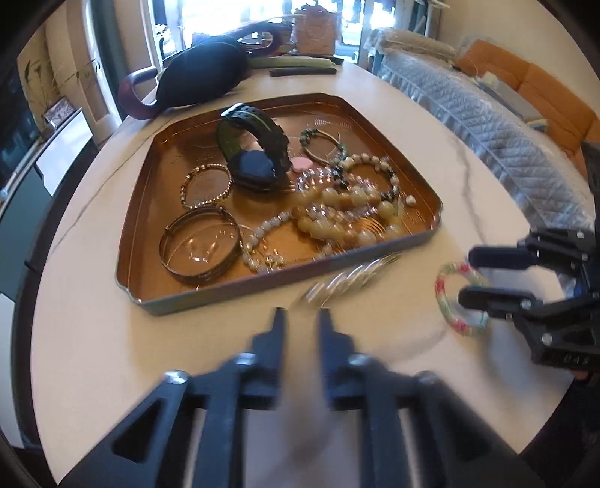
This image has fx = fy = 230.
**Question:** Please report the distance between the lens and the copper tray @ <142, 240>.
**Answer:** 0.156 m

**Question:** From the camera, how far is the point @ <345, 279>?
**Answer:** 0.144 m

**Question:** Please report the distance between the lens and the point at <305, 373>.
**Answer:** 0.114 m

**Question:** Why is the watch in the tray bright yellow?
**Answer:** The watch in the tray isn't bright yellow; it's dark, with a blackish strap.

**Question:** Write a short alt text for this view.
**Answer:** Robot grippers at a pale table with a tray of jewellery.

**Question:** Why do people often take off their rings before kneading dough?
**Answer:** Dough can get stuck in the rings, which makes them dirty and hard to clean.

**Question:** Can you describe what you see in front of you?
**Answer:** I see a pale table with a copper-coloured tray of bracelets, beads and a dark watch on it, black gripper jaws in the foreground, another black gripper holding or reaching for a colourful ring-shaped bracelet on the right, and a bed or sofa with orange cushions behind.

